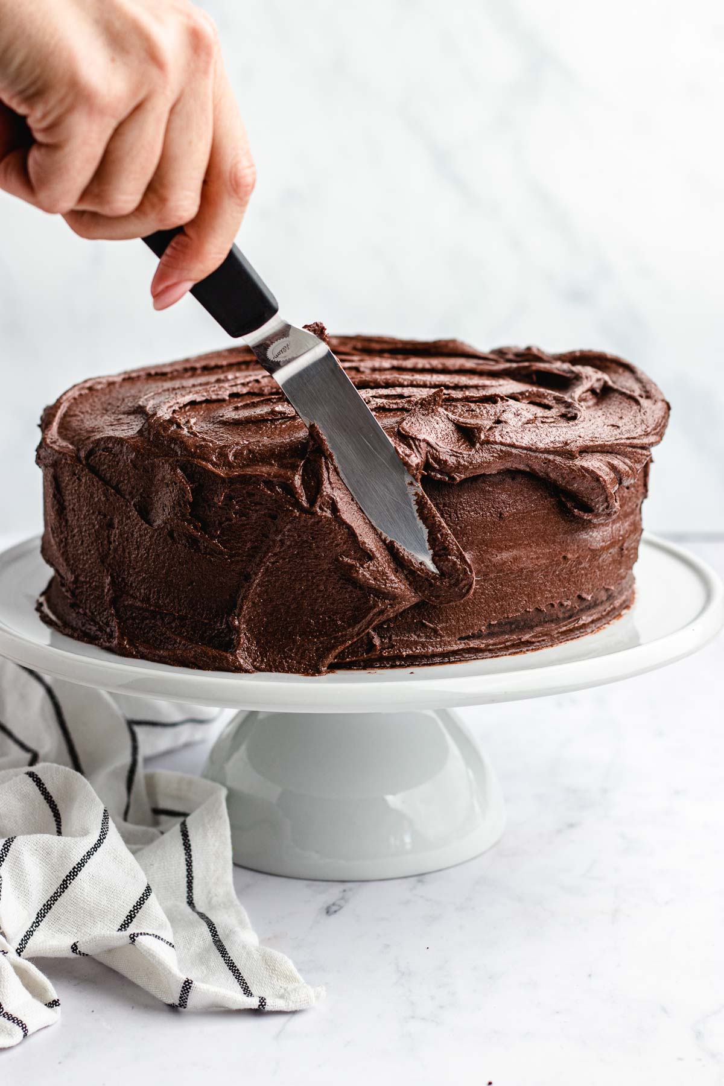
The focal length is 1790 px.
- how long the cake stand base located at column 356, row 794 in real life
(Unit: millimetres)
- 118 millimetres
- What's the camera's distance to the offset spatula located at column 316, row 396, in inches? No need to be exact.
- 24 inches
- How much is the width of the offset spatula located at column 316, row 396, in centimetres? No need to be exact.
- 2 centimetres
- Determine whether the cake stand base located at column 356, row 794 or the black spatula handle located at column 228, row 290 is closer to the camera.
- The black spatula handle
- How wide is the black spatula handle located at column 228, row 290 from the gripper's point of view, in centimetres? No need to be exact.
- 2 centimetres
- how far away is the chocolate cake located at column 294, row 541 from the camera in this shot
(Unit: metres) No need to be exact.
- 0.63 metres
